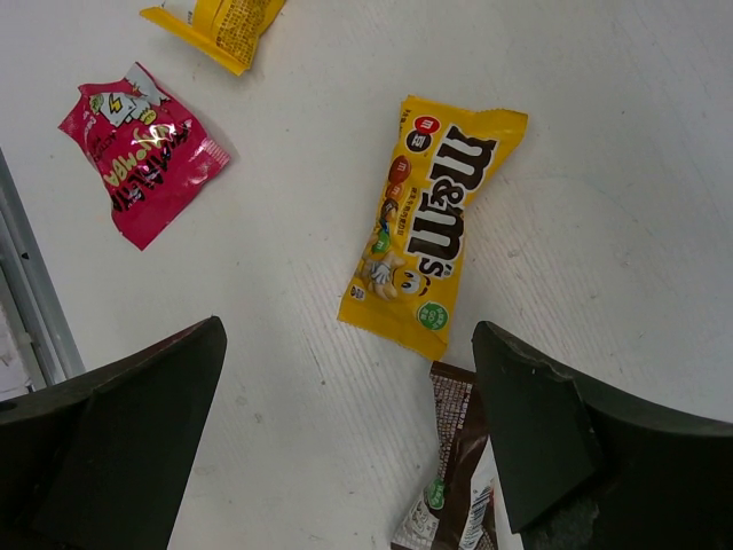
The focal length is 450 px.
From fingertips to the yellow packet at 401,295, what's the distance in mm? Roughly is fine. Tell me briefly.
The gap between the jaw tips and the yellow packet at 401,295 is about 91 millimetres.

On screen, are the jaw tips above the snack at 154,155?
No.

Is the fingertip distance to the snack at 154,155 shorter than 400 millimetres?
Yes

